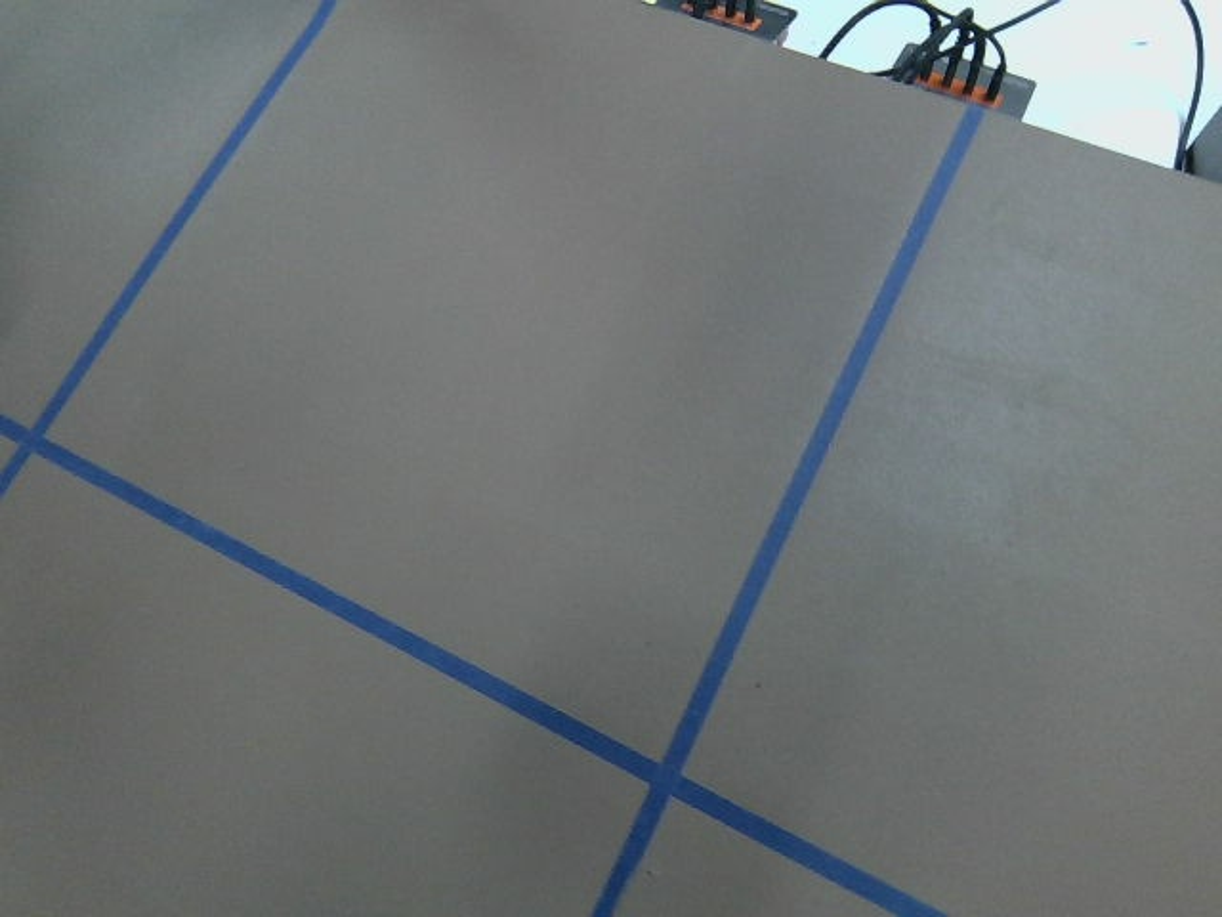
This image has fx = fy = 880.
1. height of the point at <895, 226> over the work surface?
around 0.0 cm
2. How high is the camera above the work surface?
around 43.1 cm
